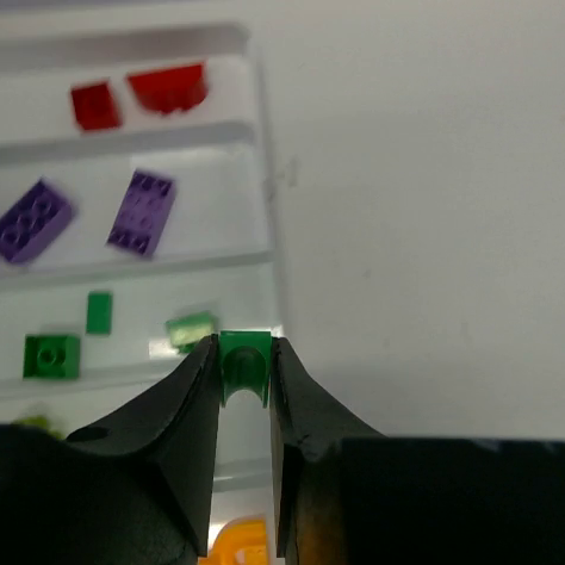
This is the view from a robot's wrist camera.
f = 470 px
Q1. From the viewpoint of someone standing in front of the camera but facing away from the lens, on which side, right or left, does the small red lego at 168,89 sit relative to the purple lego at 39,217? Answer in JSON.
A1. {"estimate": "right"}

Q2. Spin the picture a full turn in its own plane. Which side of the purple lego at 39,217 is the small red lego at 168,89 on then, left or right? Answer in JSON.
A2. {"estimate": "right"}

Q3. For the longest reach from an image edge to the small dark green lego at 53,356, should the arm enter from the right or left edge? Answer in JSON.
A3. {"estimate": "right"}

